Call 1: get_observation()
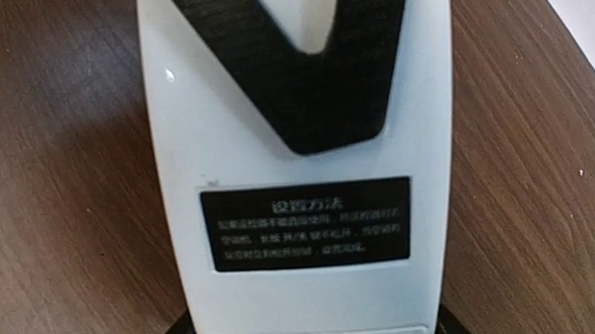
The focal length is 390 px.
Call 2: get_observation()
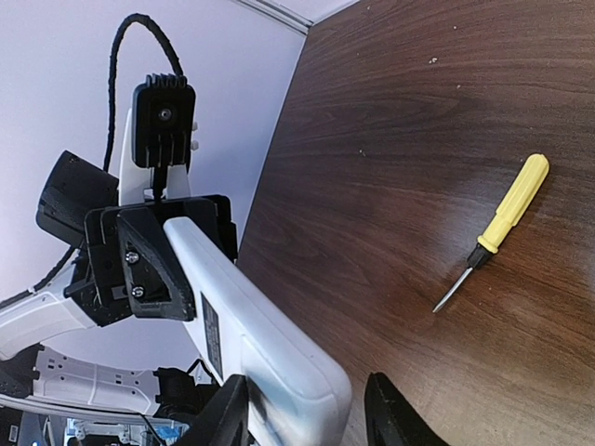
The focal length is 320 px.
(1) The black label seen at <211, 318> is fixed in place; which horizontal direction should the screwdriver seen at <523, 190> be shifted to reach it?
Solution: Left
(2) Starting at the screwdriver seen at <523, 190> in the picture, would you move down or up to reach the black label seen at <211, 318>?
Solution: Down
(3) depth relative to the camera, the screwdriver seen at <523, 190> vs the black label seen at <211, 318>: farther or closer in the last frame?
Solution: Farther
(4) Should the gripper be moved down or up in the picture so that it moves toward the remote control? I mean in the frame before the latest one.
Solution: Up
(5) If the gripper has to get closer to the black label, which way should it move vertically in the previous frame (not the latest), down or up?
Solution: Up
